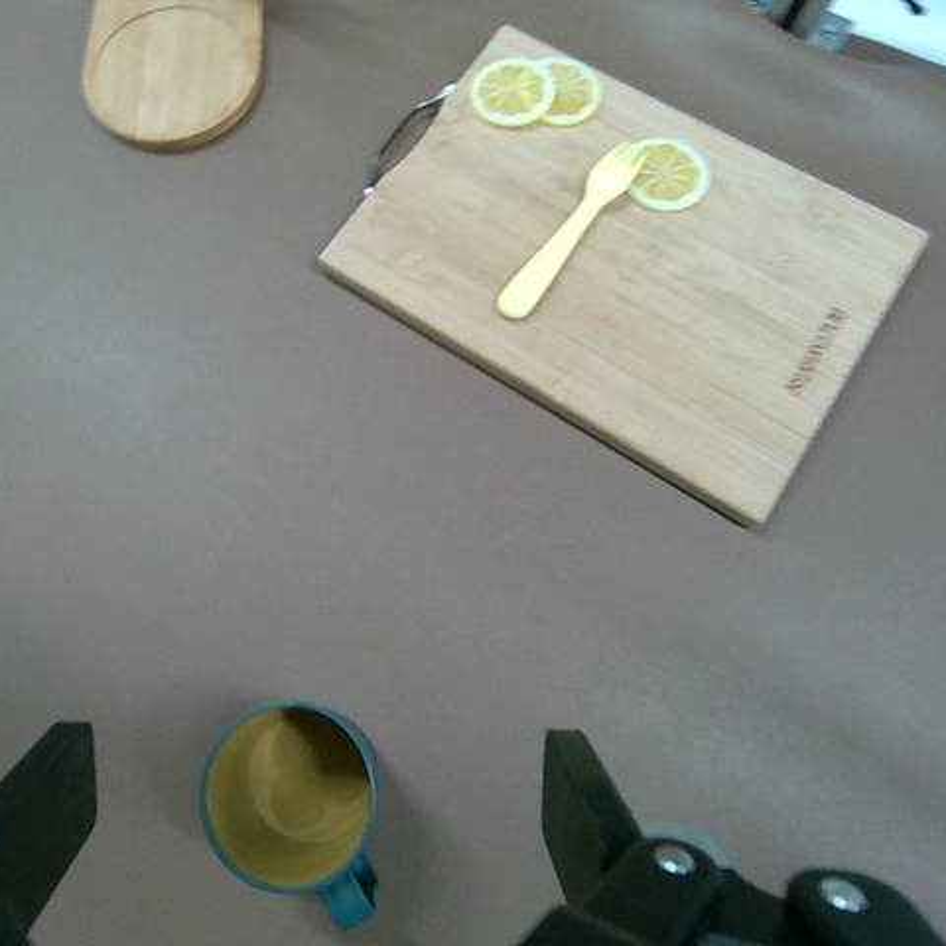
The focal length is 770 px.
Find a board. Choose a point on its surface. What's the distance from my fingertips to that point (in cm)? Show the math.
Where the fingertips would meet: at (320, 770), depth ≈ 16.4 cm
Board: at (627, 265), depth ≈ 50.3 cm
Ahead = object depth − fingertip depth = 50.3 − 16.4 = 33.9 cm
Right of the fingertips ≈ 18.1 cm
Down from the fingertips ≈ -20.5 cm
Distance = √(ahead² + right² + down²) = √(33.9² + 18.1² + (-20.5)²) = 43.6 cm
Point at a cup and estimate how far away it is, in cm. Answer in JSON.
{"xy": [292, 810], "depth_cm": 42.1}
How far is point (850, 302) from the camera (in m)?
0.489
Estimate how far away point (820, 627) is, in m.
0.445
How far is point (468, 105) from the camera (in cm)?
54.4
